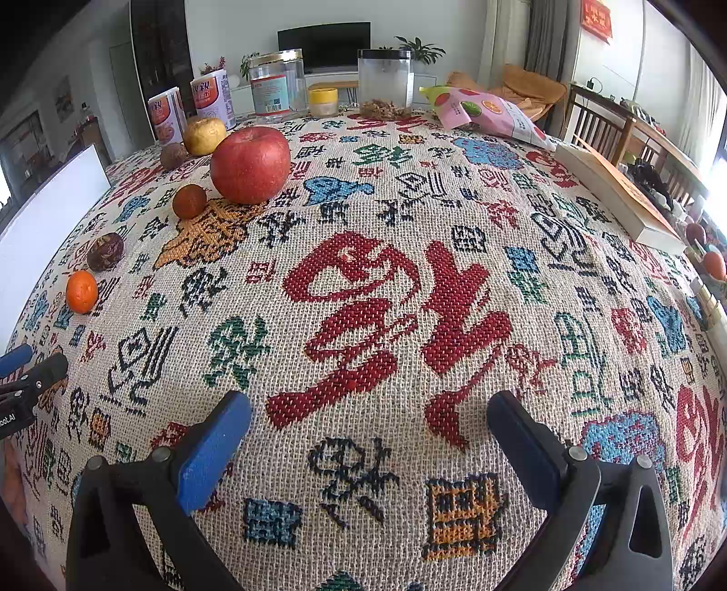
Please tell me the depth of the spot at 464,270 as seen from the camera. Reply in plain English.
Answer:
152 millimeters.
depth from camera for the spot at 392,444
Reply in plain English.
Answer:
Maybe 98 millimeters.
How much is the distance from the spot at 270,239 to the spot at 343,345? Reply in plain English.
Answer:
About 91 millimeters apart.
At what distance from the camera does the spot at 164,444 appear? Reply in plain English.
Answer:
92 millimeters.
